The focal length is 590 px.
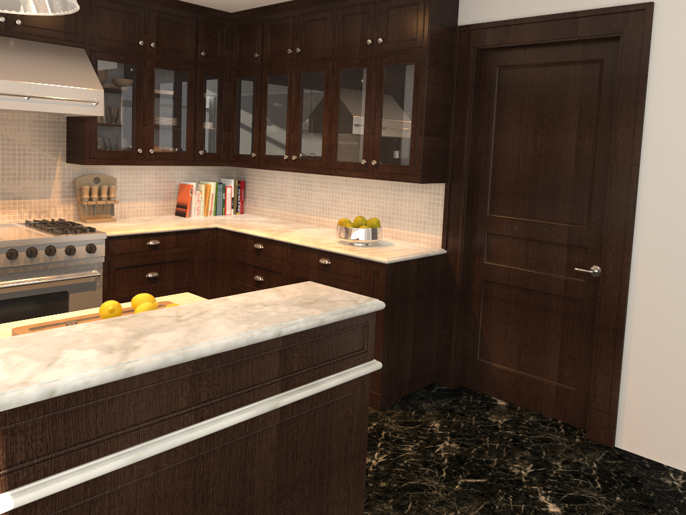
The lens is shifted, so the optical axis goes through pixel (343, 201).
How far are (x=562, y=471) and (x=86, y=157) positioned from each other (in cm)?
350

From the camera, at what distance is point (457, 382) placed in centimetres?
390

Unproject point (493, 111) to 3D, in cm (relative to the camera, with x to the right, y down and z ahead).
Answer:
(94, -56, 369)

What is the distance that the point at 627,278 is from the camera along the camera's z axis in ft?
10.1

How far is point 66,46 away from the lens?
3.93 metres

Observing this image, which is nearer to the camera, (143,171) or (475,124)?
(475,124)

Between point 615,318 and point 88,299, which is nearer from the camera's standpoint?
point 615,318

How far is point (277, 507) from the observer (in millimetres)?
1547

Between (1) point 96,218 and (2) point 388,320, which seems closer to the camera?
(2) point 388,320

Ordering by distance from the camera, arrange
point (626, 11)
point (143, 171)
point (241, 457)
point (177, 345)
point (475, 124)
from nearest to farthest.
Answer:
point (177, 345)
point (241, 457)
point (626, 11)
point (475, 124)
point (143, 171)

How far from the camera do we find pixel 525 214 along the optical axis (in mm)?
3586

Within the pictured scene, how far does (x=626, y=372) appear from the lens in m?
3.13

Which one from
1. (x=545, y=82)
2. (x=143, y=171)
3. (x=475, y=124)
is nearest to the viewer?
(x=545, y=82)

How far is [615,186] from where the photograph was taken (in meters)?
3.13

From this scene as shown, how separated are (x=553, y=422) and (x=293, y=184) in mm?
2587

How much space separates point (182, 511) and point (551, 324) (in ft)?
8.83

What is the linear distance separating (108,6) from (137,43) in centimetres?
31

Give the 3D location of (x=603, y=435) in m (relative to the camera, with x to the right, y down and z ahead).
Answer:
(1.41, 1.27, 3.20)

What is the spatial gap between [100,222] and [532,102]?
123 inches

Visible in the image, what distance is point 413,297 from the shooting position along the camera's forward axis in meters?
3.67

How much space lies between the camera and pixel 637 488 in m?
2.79

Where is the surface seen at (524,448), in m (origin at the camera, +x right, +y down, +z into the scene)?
(0.96, 1.30, 3.12)

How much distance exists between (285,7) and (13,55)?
1.86 m
